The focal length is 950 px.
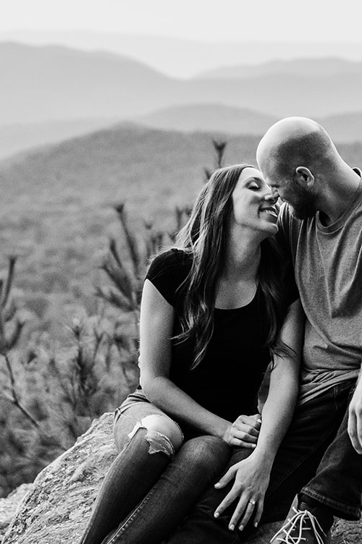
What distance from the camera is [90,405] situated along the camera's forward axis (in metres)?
6.46

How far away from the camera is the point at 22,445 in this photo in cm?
696

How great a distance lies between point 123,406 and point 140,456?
1.36ft

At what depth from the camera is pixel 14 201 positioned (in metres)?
41.9

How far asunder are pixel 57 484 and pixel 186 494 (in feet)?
4.11

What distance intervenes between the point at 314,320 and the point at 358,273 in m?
0.24

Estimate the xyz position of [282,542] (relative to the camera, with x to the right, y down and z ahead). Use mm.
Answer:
(282, 745, 2671)

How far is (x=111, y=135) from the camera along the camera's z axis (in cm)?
5093

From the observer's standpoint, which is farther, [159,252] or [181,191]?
[181,191]

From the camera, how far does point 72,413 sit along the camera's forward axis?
628cm

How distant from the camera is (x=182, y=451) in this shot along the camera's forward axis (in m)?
2.95

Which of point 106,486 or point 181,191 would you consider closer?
point 106,486

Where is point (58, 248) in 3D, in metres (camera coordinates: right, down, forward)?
(-3.56, -0.70, 27.73)

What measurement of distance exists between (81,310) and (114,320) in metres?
0.38

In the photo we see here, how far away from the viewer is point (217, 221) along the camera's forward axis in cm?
315

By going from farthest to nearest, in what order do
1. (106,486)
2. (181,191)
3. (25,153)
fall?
(25,153), (181,191), (106,486)

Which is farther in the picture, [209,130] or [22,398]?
[209,130]

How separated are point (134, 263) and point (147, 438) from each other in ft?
14.2

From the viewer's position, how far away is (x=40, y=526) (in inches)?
147

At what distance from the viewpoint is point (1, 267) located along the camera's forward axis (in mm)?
26540

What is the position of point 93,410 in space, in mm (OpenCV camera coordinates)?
(-583, 926, 6505)

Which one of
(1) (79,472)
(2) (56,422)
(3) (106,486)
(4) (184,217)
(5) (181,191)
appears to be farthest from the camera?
(5) (181,191)

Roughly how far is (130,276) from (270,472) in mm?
4289
